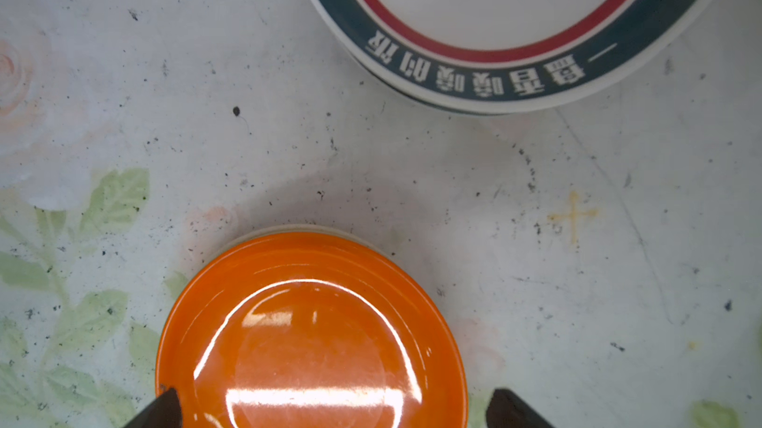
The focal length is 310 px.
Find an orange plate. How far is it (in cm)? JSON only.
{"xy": [308, 358], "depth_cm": 16.9}
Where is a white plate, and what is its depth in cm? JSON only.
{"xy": [495, 21], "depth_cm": 13.2}
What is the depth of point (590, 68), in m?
0.12
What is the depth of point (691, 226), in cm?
16.6
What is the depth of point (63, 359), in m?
0.20
